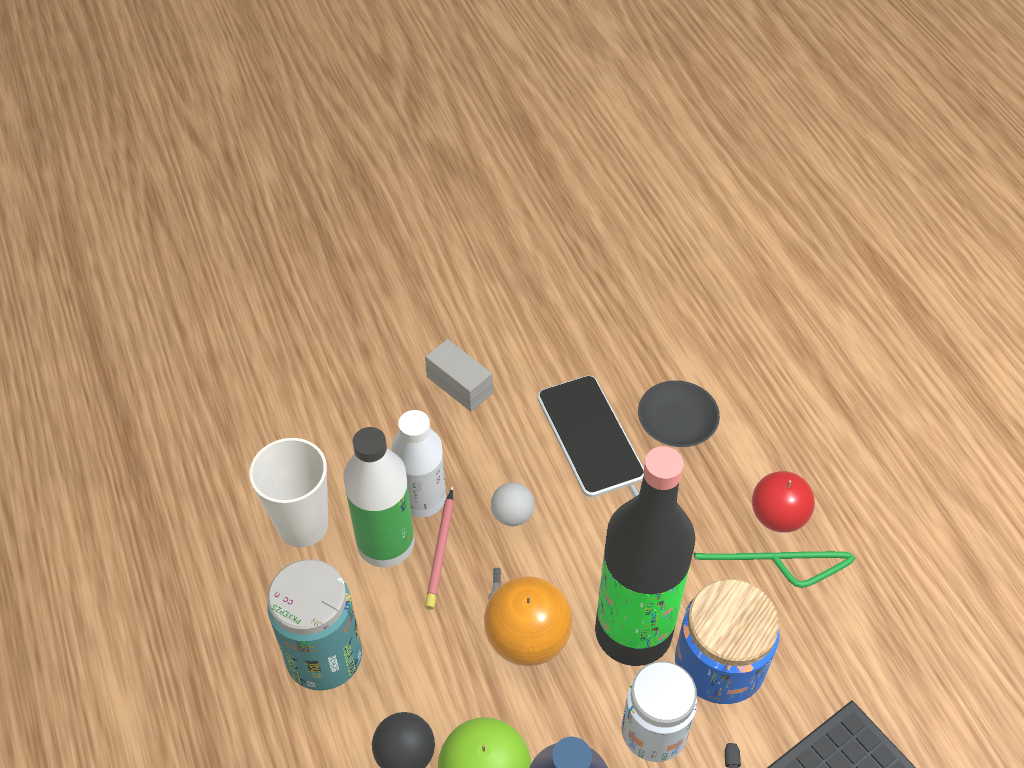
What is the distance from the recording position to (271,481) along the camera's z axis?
125.2cm

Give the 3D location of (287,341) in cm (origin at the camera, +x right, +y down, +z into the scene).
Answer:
(-25.8, -4.9, 143.6)

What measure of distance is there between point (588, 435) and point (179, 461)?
1.443 ft

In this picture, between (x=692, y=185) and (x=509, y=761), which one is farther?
(x=692, y=185)

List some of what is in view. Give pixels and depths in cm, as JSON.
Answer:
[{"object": "bowl", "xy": [678, 413], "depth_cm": 137.1}]

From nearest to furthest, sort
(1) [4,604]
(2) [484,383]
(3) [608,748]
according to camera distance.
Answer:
(3) [608,748] → (1) [4,604] → (2) [484,383]

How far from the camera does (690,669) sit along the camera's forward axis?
3.778 ft

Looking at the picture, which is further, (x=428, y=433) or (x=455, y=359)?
(x=455, y=359)

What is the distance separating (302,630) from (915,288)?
2.757ft

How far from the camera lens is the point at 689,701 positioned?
1.078 meters

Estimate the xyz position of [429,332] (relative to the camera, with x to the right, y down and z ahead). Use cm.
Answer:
(-9.5, -6.0, 144.4)

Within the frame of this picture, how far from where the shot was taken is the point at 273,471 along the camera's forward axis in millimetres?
1247

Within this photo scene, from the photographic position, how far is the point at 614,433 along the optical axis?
4.431 feet

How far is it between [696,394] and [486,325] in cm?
25.7

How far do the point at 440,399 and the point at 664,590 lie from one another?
407mm

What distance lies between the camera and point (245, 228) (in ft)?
5.058

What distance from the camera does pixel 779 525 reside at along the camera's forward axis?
125.4cm

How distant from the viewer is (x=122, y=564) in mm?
1265
